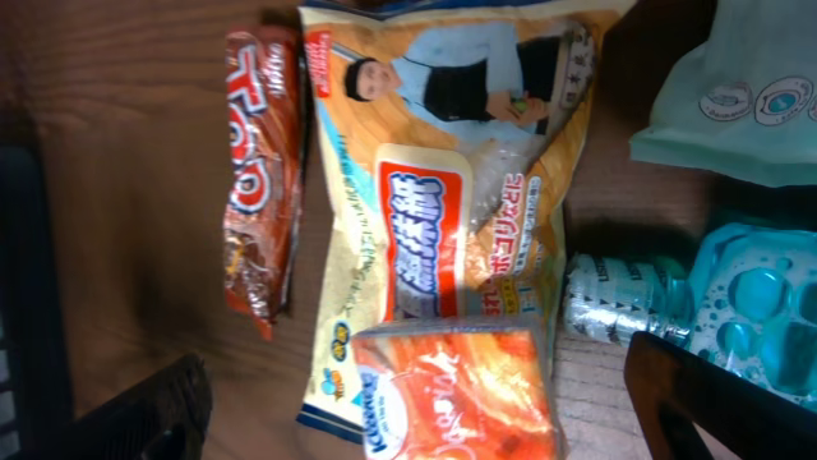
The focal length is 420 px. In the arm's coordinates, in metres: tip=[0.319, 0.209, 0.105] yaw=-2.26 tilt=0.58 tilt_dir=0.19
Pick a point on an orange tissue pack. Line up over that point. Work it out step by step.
Orange tissue pack: pixel (455, 396)
Where the gripper would land: (476, 317)
Offset right in the picture ≈ -0.006 m
Offset up in the picture ≈ -0.028 m
Picture right, in the arm's axes = (cos(yaw), sin(yaw)) = (cos(-2.26), sin(-2.26)) = (-0.636, -0.772)
Picture up, in the arm's axes = (-sin(yaw), cos(yaw)) = (0.772, -0.636)
Move = offset right * picture right + offset up * picture up = -0.006 * (-0.636, -0.772) + (-0.028) * (0.772, -0.636) = (-0.018, 0.022) m
Goal = tip + move = (0.319, 0.209) + (-0.018, 0.022) = (0.301, 0.231) m
Length of the move = sqrt((-0.018)^2 + 0.022^2) = 0.028 m
Lined up before the move (within 0.02 m)? 0.028 >= 0.02, so no
